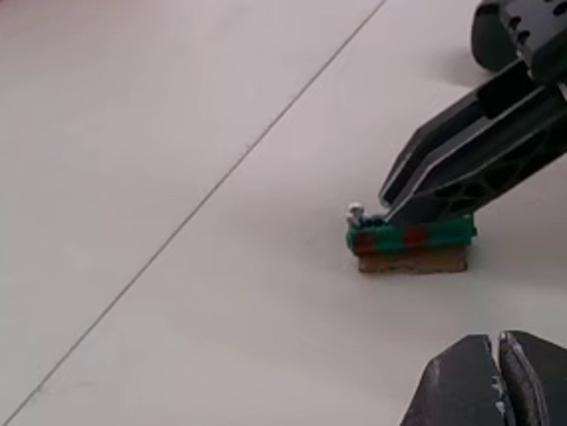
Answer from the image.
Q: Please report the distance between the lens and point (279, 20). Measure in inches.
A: 17.5 inches.
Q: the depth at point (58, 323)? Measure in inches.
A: 12.0 inches.
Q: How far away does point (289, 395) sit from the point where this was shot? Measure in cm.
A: 25.9 centimeters.
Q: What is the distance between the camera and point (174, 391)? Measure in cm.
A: 27.1 centimeters.
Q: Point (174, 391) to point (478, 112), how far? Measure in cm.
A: 14.0 centimeters.
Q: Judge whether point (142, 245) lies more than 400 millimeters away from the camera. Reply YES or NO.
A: NO.
